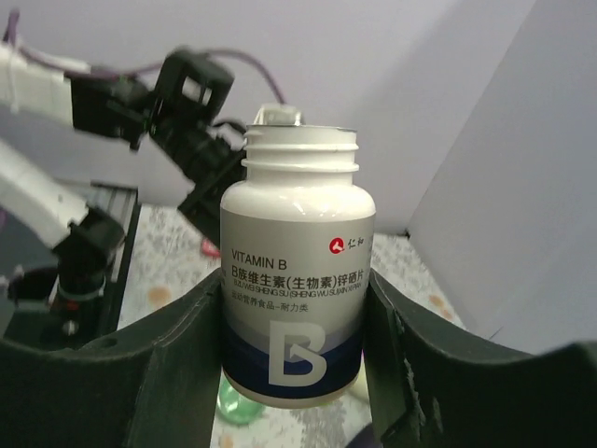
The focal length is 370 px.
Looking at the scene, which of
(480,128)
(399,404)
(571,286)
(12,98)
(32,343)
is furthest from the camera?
(480,128)

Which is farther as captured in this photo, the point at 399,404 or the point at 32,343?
the point at 32,343

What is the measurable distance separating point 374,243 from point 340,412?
0.498m

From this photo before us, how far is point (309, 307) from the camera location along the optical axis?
0.103 metres

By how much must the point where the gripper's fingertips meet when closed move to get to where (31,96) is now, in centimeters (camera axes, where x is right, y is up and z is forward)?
(-27.9, 15.7, 23.1)

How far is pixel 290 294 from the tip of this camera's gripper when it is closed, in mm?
48

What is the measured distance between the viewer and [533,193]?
71.5 centimetres

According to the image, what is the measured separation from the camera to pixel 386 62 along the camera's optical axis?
771 mm

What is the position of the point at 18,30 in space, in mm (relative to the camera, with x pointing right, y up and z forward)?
(-463, 326, 600)

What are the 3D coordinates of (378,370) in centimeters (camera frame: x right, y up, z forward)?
(2.5, -4.4, 11.3)

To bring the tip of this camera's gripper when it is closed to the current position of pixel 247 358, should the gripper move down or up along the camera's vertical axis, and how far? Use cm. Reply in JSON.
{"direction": "down", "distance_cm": 2.0}

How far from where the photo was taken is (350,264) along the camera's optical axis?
105mm

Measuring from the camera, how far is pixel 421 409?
0.074 meters

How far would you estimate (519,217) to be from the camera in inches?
29.13

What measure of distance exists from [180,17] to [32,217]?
0.418m

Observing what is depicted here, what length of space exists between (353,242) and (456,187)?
898 millimetres

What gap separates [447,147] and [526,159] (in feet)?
0.758

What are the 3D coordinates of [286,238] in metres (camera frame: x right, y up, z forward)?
(-0.003, -0.003, 0.098)

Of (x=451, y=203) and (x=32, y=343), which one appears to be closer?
(x=32, y=343)

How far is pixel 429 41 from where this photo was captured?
0.762 meters

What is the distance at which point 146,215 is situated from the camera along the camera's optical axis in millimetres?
781

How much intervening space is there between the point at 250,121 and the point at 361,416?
600mm

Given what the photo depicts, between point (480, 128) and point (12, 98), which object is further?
point (480, 128)

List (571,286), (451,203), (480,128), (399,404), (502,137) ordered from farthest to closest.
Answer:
(451,203), (480,128), (502,137), (571,286), (399,404)

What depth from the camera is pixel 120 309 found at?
58.1 cm

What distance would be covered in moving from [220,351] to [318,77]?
0.733m

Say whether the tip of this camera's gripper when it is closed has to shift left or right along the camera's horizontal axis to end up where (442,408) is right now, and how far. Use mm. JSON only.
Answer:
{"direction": "right", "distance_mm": 26}
